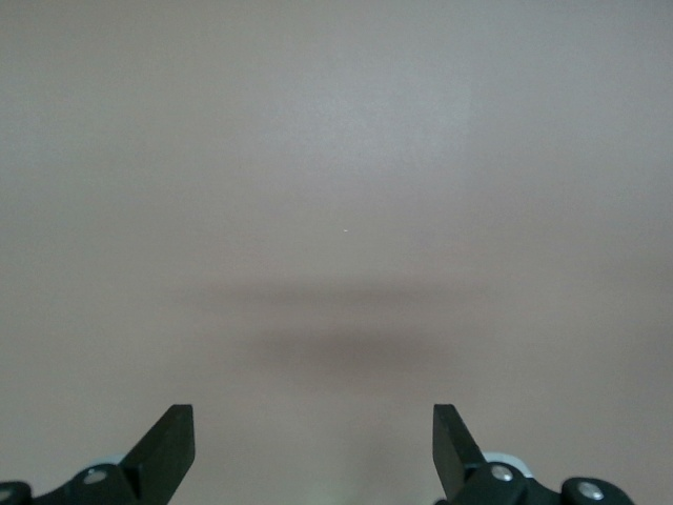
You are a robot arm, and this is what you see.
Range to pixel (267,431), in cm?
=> Pixel (267,431) is at a depth of 64.2cm.
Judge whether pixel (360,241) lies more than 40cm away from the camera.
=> Yes
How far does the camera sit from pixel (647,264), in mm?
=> From the viewpoint of this photo, pixel (647,264) is 582mm away.
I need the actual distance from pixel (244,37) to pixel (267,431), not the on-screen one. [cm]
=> Straight-line distance, pixel (244,37) to pixel (267,431): 58.2cm.
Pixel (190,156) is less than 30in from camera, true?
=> Yes
